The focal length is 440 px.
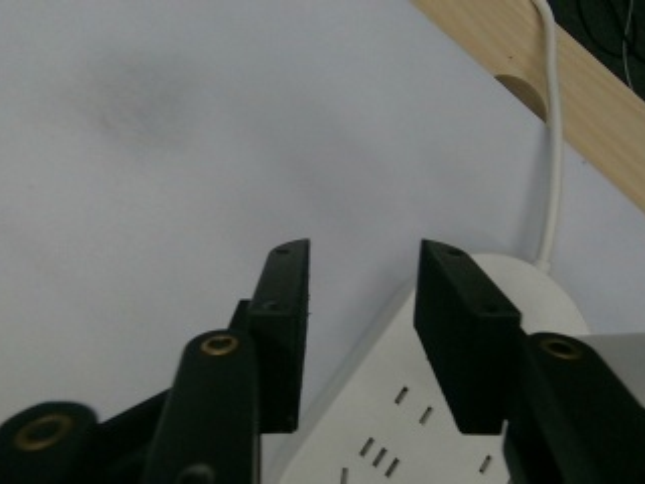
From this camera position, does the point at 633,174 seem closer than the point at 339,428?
No

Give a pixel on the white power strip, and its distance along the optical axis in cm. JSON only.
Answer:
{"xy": [418, 404], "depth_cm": 17.9}

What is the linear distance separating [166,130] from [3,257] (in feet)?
0.303

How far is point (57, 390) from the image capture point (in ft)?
0.595

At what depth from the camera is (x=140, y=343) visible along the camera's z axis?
19.2 centimetres

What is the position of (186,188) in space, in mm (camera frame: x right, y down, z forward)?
(-66, -26, 212)

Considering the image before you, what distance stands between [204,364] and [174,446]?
0.016 m

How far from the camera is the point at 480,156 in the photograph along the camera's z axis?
0.248 m

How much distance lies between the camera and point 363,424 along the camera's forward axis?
0.173m

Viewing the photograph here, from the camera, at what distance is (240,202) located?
8.49 inches

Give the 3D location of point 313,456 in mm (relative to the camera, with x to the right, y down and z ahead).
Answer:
(-3, 82, 167)

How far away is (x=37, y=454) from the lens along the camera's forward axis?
0.051 metres

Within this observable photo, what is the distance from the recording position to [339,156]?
0.759 feet

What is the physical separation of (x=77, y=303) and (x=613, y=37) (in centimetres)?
134.0

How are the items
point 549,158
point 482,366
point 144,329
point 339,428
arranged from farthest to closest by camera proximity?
point 549,158
point 144,329
point 339,428
point 482,366

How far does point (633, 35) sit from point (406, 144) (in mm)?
1224

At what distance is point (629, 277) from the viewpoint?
24.7cm

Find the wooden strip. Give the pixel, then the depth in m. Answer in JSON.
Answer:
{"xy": [621, 111], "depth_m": 0.288}

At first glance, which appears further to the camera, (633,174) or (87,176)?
(633,174)
